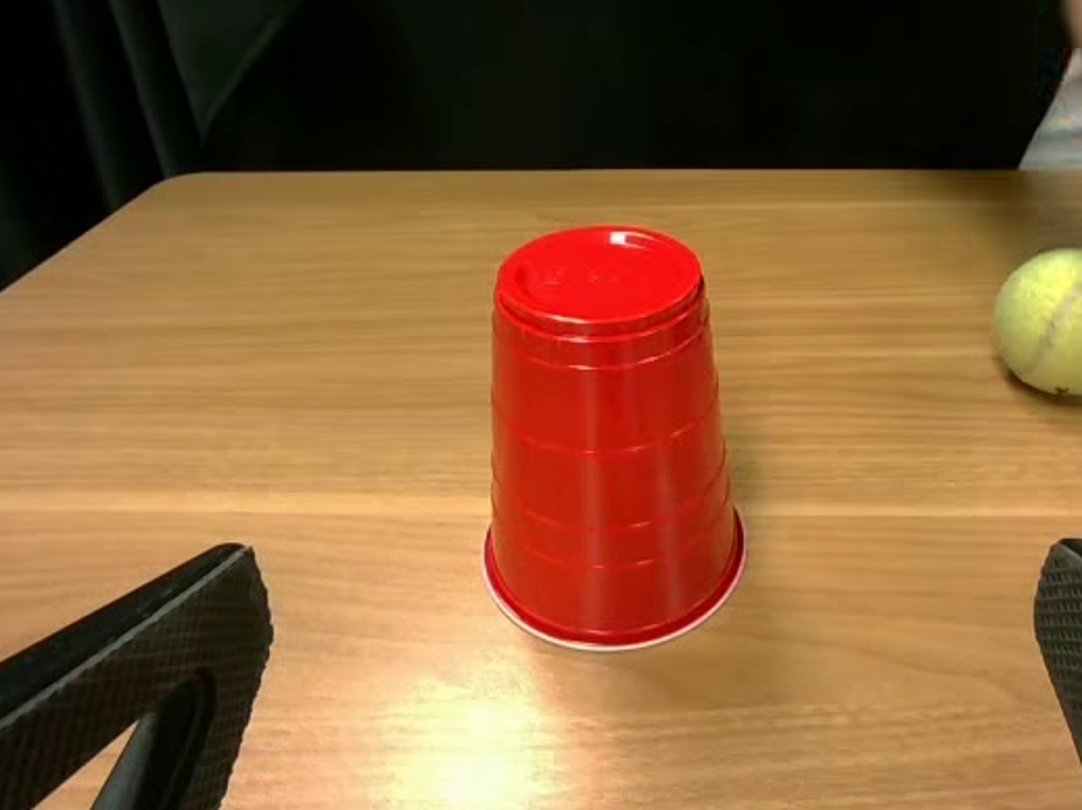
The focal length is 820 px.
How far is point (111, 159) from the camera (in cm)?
68.3
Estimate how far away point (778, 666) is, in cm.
25.5
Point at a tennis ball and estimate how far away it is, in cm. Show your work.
Location: (1072, 320)
Edges: (1074, 249), (1074, 397)
Size in the image = 397 - 249 = 148 px
Actual size ≈ 6.6 cm
Distance from the camera = focal length × actual size / size in the image = 820 × 6.6 / 148 = 36.6 cm
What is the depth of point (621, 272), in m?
0.241
